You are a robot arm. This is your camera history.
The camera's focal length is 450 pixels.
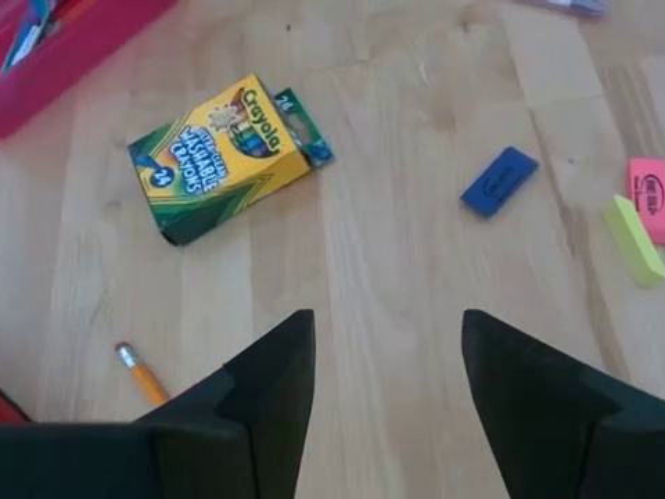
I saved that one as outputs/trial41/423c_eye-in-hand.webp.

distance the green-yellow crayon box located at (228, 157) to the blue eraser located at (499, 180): 6.3 inches
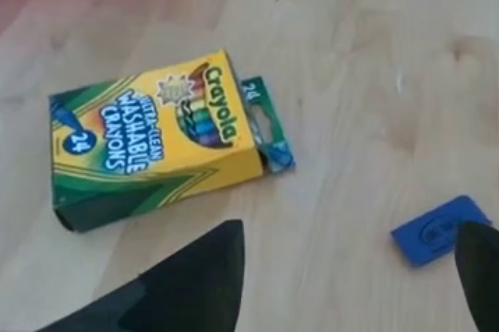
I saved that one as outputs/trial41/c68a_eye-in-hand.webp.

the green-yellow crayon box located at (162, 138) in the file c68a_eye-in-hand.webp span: 4.6 inches
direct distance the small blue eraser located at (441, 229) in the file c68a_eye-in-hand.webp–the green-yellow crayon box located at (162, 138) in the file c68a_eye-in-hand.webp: 5.7 inches
